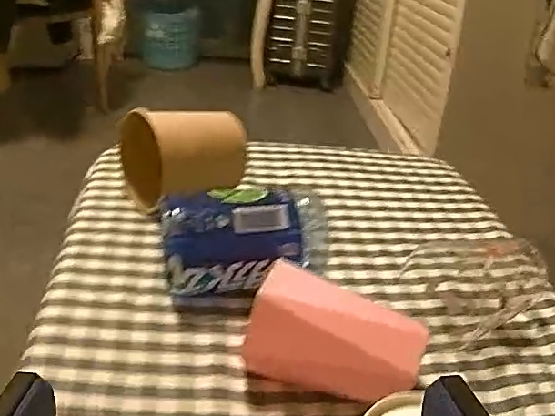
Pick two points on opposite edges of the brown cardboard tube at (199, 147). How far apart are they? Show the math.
Real size ≈ 11.5 cm
Opposite edges: (122, 164), (246, 137)
Size in the image = √((246 − 122)² + (164 − 137)²) = 127 px
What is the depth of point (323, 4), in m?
2.213
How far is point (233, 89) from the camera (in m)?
2.356
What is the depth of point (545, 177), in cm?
138.4
